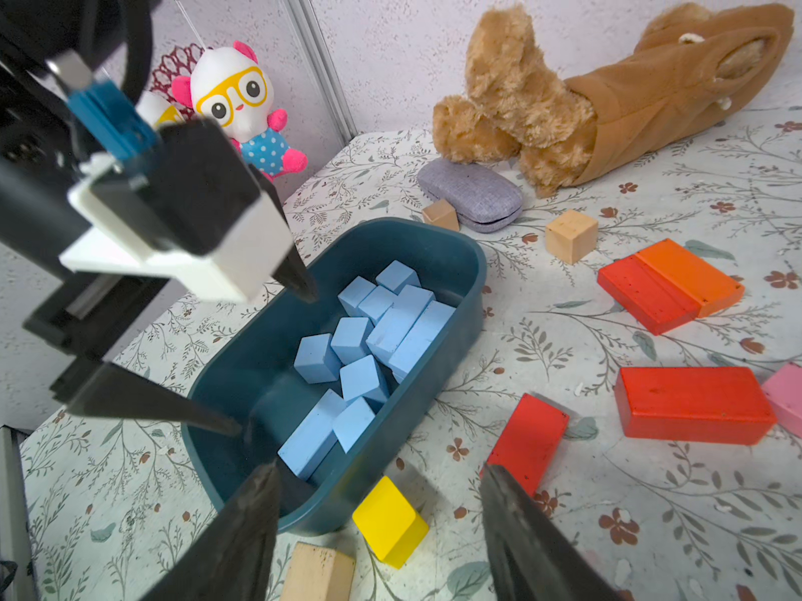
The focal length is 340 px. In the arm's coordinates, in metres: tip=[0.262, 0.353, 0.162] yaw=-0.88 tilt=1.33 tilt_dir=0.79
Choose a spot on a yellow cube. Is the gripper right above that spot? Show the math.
Yellow cube: pixel (392, 527)
Where the gripper would land: (480, 590)
Gap right in the image ≈ -0.039 m
Gap up in the image ≈ 0.023 m
Image right, in the arm's axes = (cos(yaw), sin(yaw)) = (cos(-0.88), sin(-0.88)) = (0.637, -0.771)
Image up, in the arm's axes = (-sin(yaw), cos(yaw)) = (0.771, 0.637)
Move = gap right × image right + gap up × image up = -0.039 × (0.637, -0.771) + 0.023 × (0.771, 0.637) = (-0.007, 0.045) m
Target = tip + move = (0.262, 0.353) + (-0.007, 0.045) = (0.255, 0.398) m
Length of the move = √((-0.007)² + 0.045²) = 0.046 m
Lined up (within 0.02 m)? 0.046 ≥ 0.02, so no
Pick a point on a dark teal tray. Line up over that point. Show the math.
Dark teal tray: pixel (249, 382)
Where the gripper would land: (480, 590)
Gap right in the image ≈ -0.172 m
Gap up in the image ≈ 0.141 m
Image right, in the arm's axes = (cos(yaw), sin(yaw)) = (cos(-0.88), sin(-0.88)) = (0.637, -0.771)
Image up, in the arm's axes = (-sin(yaw), cos(yaw)) = (0.771, 0.637)
Move = gap right × image right + gap up × image up = -0.172 × (0.637, -0.771) + 0.141 × (0.771, 0.637) = (-0.001, 0.222) m
Target = tip + move = (0.262, 0.353) + (-0.001, 0.222) = (0.261, 0.575) m
Length of the move = √((-0.001)² + 0.222²) = 0.222 m
Lined up before the move (within 0.02 m)? 0.222 ≥ 0.02, so no
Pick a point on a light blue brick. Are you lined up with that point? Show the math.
Light blue brick: pixel (316, 361)
Where the gripper would land: (480, 590)
Gap right in the image ≈ -0.103 m
Gap up in the image ≈ 0.144 m
Image right, in the arm's axes = (cos(yaw), sin(yaw)) = (cos(-0.88), sin(-0.88)) = (0.637, -0.771)
Image up, in the arm's axes = (-sin(yaw), cos(yaw)) = (0.771, 0.637)
Move = gap right × image right + gap up × image up = -0.103 × (0.637, -0.771) + 0.144 × (0.771, 0.637) = (0.045, 0.171) m
Target = tip + move = (0.262, 0.353) + (0.045, 0.171) = (0.307, 0.524) m
Length of the move = √(0.045² + 0.171²) = 0.177 m
Lined up (within 0.02 m)? 0.177 ≥ 0.02, so no
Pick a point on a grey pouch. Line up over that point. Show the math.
Grey pouch: pixel (479, 193)
Where the gripper would land: (480, 590)
Gap right in the image ≈ 0.072 m
Gap up in the image ≈ 0.292 m
Image right, in the arm's axes = (cos(yaw), sin(yaw)) = (cos(-0.88), sin(-0.88)) = (0.637, -0.771)
Image up, in the arm's axes = (-sin(yaw), cos(yaw)) = (0.771, 0.637)
Move = gap right × image right + gap up × image up = 0.072 × (0.637, -0.771) + 0.292 × (0.771, 0.637) = (0.271, 0.130) m
Target = tip + move = (0.262, 0.353) + (0.271, 0.130) = (0.533, 0.483) m
Length of the move = √(0.271² + 0.130²) = 0.301 m
Lined up before the move (within 0.02 m)? 0.301 ≥ 0.02, so no
